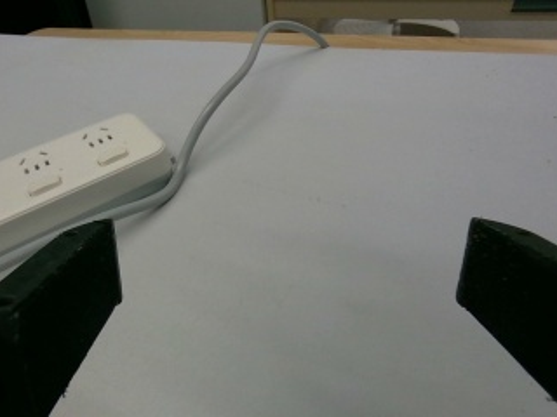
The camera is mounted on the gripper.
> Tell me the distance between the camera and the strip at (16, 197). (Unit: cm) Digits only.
20.3
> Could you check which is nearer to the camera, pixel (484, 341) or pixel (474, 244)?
pixel (474, 244)
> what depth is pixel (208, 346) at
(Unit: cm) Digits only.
16.1
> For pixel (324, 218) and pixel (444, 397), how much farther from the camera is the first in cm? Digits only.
7.2
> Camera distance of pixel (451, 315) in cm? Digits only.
16.5
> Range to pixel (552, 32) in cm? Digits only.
132.0
